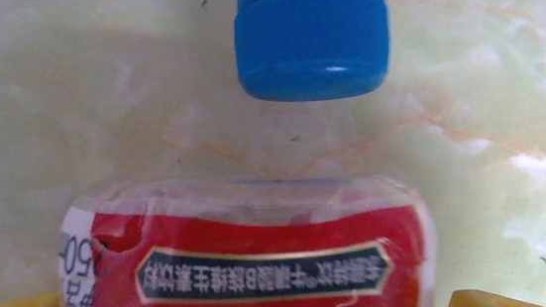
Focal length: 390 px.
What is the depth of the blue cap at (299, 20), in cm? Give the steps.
True size ≈ 2.8 cm
Endpoints: (234, 23), (388, 18)
Size in pixels = sqrt((388 - 234)^2 + (23 - 18)^2) = 154 px
Depth = focal length * true size / size in pixels = 390 * 2.8 / 154 = 7.1 cm
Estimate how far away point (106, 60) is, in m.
0.099
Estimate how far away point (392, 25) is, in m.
0.112
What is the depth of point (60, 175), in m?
0.097
